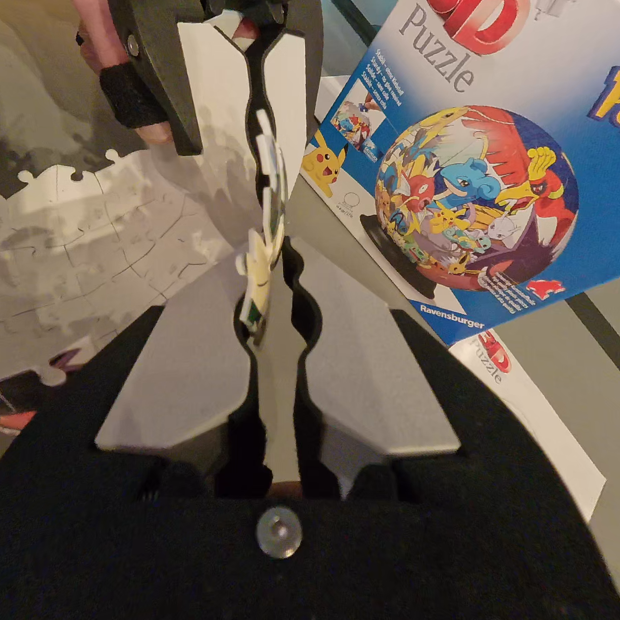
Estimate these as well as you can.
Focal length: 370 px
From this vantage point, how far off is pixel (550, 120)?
18.9 cm
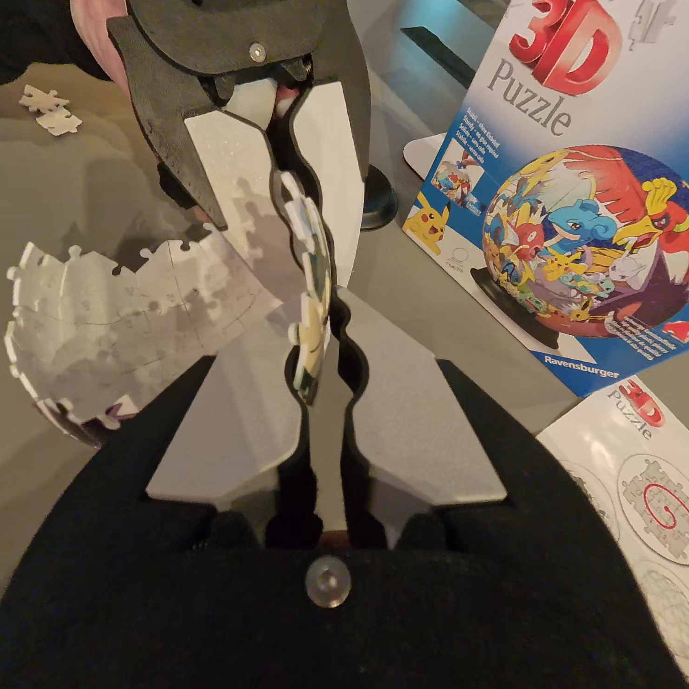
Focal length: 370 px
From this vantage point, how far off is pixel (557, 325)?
26.3 cm
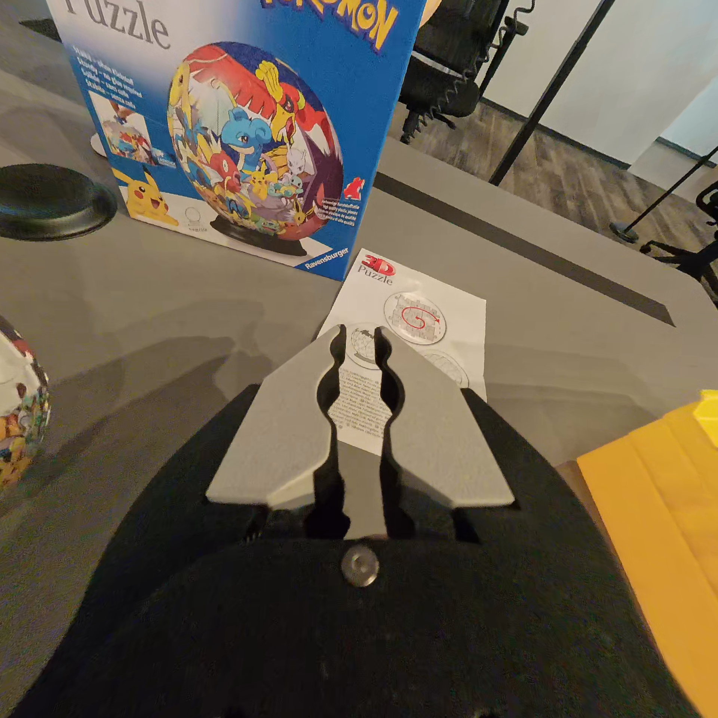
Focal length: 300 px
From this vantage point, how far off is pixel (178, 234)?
26.6 cm
